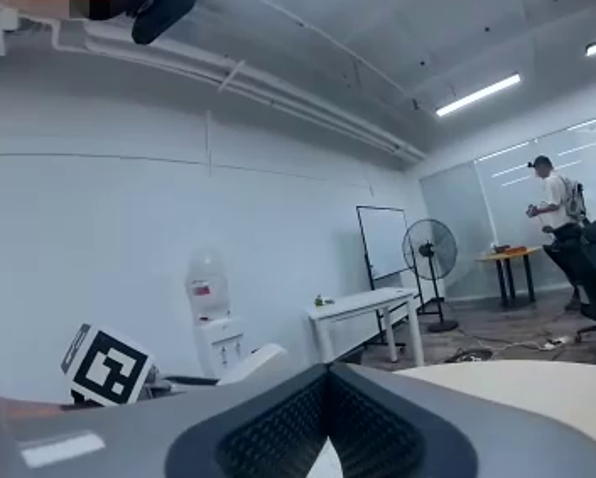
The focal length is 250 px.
> Of the two, the spot at (140, 294) and the fan, which is closest to the camera? Tell me briefly.
It looks like the spot at (140, 294) is nearer.
